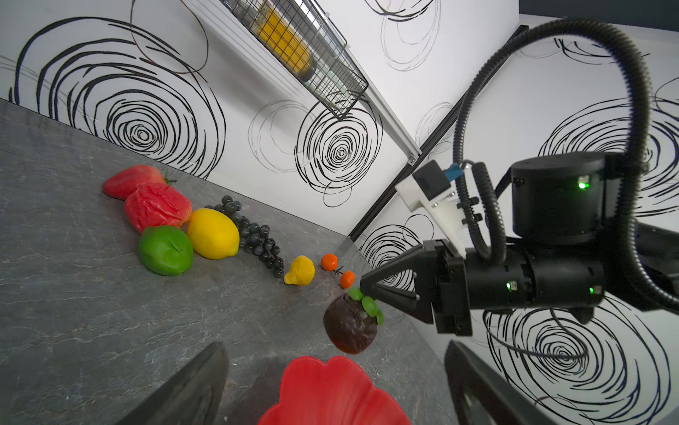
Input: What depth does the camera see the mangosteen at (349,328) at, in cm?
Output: 25.5 cm
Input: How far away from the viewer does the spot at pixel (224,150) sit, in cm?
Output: 59.5 cm
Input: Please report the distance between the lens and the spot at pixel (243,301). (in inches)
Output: 14.3 in
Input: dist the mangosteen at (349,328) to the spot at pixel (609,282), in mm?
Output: 231 mm
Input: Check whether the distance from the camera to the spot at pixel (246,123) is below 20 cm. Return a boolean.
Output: false
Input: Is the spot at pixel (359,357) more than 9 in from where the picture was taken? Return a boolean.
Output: true
